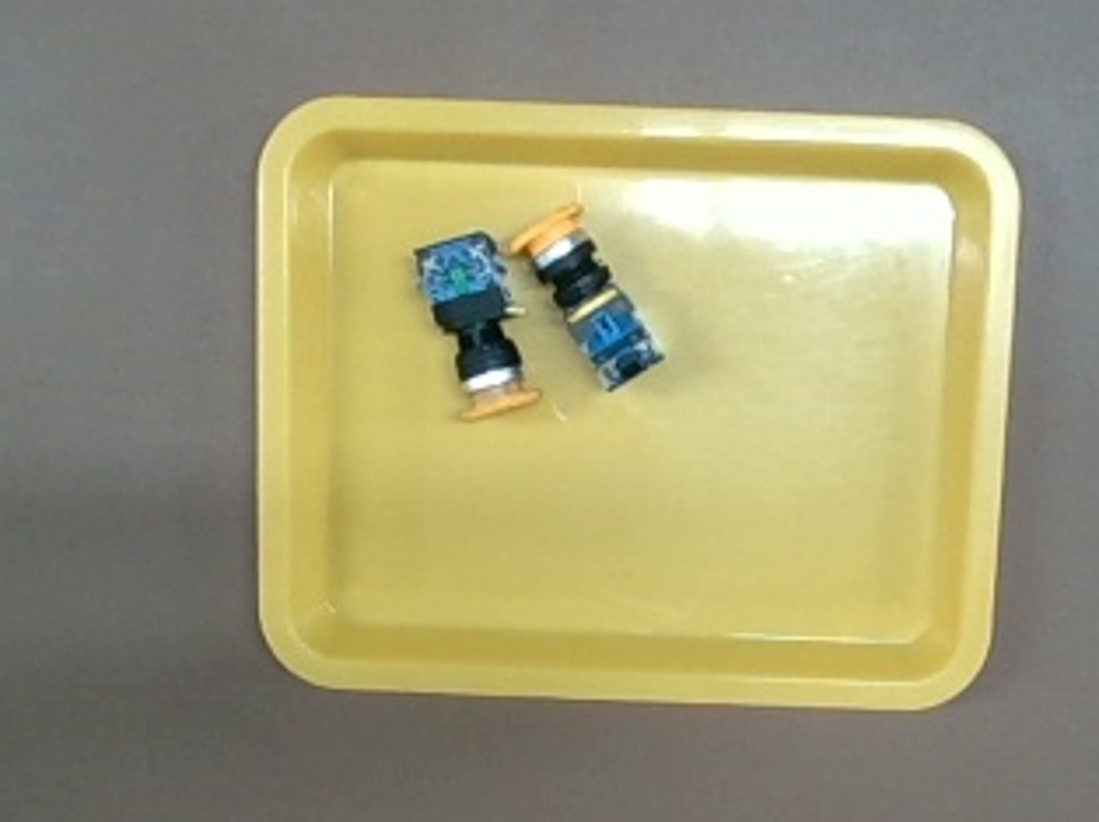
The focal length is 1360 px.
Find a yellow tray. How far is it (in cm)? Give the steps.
Location: (761, 526)
Opposite edges: (259, 390), (1001, 416)
Size in the image = sqrt((1001 - 259)^2 + (416 - 390)^2) = 742 px
Actual size ≈ 33.0 cm
Depth = focal length * actual size / size in the image = 1360 * 33.0 / 742 = 60.5 cm
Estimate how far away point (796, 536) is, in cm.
63.6
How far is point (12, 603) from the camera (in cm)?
64.3
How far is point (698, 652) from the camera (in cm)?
63.6
